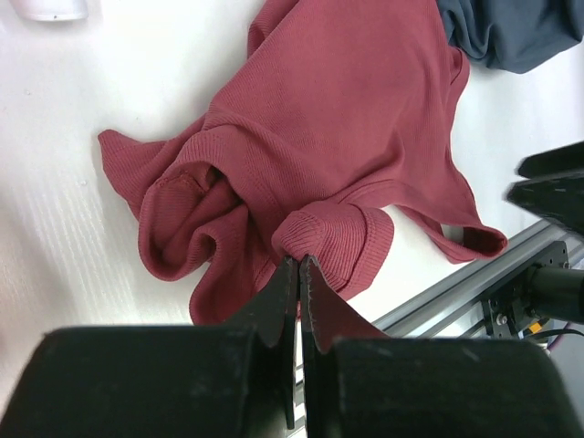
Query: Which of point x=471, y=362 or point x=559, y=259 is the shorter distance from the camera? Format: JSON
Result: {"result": "point x=471, y=362"}
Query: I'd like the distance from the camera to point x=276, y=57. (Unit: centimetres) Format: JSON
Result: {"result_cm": 22.2}
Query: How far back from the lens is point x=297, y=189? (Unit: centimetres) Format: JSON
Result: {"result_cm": 21.9}
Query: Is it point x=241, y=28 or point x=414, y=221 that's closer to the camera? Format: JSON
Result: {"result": "point x=241, y=28"}
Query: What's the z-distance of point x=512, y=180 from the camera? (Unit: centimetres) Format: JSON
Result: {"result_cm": 43.3}
